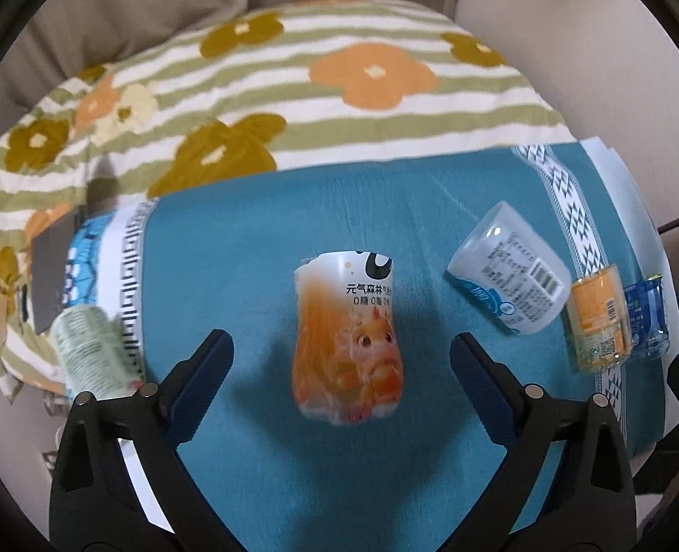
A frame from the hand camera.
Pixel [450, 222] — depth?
20.2 centimeters
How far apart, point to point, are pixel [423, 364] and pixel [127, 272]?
25.4 centimeters
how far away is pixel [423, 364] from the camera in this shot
17.5 centimeters
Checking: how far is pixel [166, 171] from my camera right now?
43.4 centimeters
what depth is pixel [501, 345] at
17.7 centimeters
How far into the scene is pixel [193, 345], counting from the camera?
17.7 centimeters
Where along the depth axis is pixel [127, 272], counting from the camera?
18.8 centimeters
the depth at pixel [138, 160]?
44.5 centimeters
